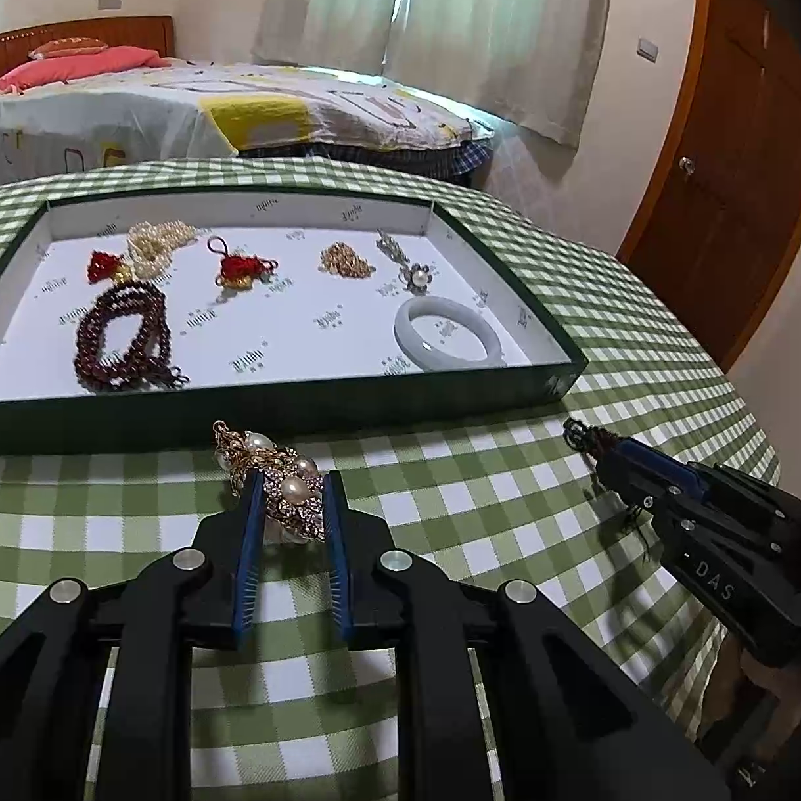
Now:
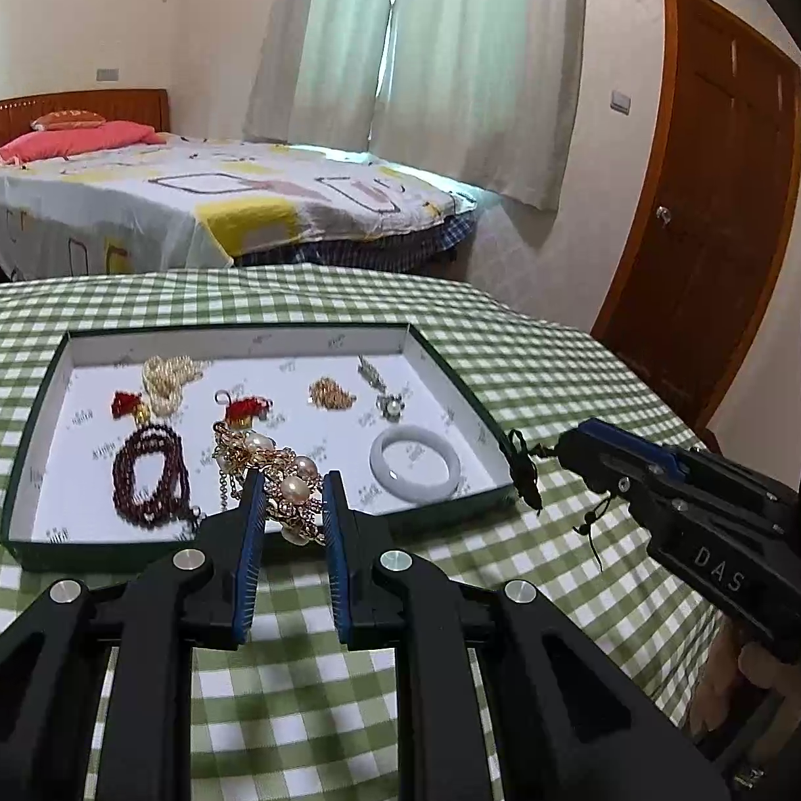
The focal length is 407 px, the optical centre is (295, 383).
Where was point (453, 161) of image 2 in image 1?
[470, 89]
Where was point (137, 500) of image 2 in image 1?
[104, 363]
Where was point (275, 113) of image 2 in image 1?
[285, 36]
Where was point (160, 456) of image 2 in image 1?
[138, 316]
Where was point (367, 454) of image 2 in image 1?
[391, 323]
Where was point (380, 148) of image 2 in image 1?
[394, 73]
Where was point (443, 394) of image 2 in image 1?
[474, 275]
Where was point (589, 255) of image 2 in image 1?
[608, 196]
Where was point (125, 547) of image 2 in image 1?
[71, 404]
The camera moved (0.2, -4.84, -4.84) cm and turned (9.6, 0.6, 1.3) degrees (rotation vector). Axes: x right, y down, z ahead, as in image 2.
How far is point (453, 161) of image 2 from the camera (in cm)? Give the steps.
In image 1: (470, 89)
Lens distortion: too large to triangulate
Depth by eye ≈ 142.0 cm
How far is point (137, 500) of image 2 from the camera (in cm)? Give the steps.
In image 1: (104, 363)
Lens distortion: too large to triangulate
Depth by eye ≈ 23.0 cm
